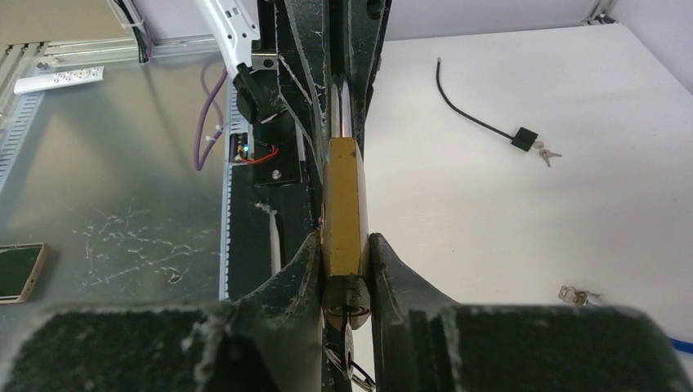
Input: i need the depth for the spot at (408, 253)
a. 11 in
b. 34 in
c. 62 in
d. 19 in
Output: d
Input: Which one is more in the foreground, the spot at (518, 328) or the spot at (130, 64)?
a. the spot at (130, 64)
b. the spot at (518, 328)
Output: b
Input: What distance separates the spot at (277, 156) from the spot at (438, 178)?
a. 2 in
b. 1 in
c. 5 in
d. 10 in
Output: d
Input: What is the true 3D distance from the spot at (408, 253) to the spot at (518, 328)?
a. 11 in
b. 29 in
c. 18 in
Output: c
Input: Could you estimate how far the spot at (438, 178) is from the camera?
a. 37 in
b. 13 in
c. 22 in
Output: c
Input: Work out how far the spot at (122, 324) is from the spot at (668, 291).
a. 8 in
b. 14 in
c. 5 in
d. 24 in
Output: d
